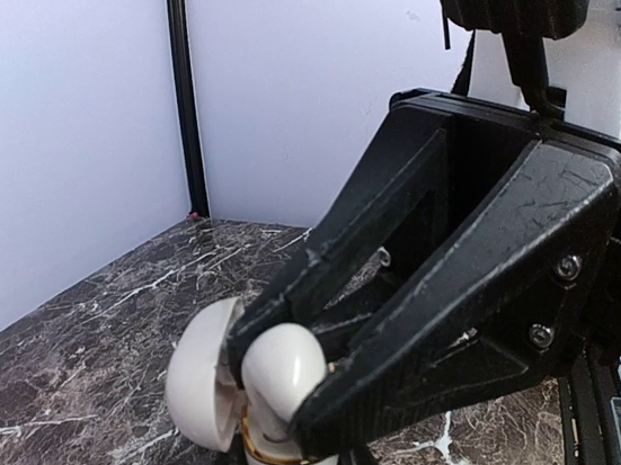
[request] Which sits closer to the camera, pixel 227,436 or pixel 244,162, in this frame?
(A) pixel 244,162
(B) pixel 227,436
[reply] B
[request] Which sits closer to the camera, pixel 543,189 or pixel 145,171, in this frame?
(A) pixel 145,171
(B) pixel 543,189
[reply] B
[request] Which sits closer to the camera, pixel 326,279 or pixel 507,427, in this frame?
(A) pixel 326,279
(B) pixel 507,427
[reply] A
[request] How far from the camera would you say pixel 552,338 is?
(A) 8.0 centimetres
(B) 4.5 centimetres
[reply] A
